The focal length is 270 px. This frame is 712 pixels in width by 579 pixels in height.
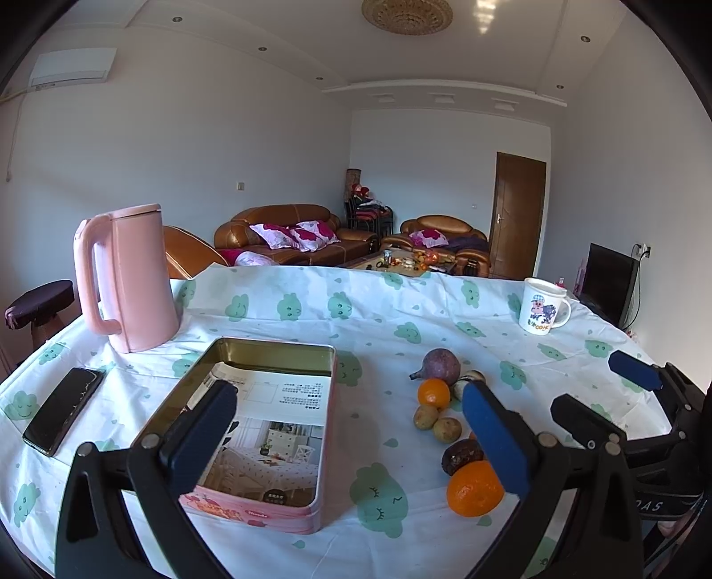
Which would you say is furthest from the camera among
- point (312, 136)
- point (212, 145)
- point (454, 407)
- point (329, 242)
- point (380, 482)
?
point (312, 136)

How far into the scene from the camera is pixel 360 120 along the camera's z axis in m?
4.18

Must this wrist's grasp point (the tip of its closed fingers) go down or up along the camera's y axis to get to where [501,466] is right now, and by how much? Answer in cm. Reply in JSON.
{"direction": "down", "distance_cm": 1.9}

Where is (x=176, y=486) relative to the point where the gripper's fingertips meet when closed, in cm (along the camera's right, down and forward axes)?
(-4.9, 1.8, -7.7)

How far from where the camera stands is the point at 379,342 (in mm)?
411

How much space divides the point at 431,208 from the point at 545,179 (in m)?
2.09

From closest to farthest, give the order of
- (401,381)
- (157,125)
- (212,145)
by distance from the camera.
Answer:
(401,381) < (157,125) < (212,145)

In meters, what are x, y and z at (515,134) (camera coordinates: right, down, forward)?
(2.718, -2.757, 3.142)

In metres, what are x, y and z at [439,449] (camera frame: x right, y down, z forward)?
(0.087, 0.137, 0.221)

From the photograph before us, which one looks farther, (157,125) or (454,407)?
(157,125)

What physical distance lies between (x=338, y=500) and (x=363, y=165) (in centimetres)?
507.1

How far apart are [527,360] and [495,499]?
0.974ft

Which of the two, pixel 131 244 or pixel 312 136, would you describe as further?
pixel 312 136

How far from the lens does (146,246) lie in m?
0.31

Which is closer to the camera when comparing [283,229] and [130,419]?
[130,419]

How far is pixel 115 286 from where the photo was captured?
0.919 feet

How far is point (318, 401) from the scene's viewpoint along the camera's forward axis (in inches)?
11.07

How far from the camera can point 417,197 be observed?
13.830 ft

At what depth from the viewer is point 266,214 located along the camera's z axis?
2850 millimetres

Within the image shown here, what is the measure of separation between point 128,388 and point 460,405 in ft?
1.31

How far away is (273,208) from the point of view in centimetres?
297.3

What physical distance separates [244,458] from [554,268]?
13.893 ft

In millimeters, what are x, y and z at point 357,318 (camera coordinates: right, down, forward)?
(15, 24, 482)

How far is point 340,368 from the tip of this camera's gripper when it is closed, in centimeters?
21.7

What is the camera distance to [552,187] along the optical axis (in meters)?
3.07

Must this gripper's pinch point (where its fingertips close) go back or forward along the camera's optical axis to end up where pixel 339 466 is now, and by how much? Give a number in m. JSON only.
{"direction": "forward", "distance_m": 0.074}

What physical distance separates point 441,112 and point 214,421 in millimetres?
5045
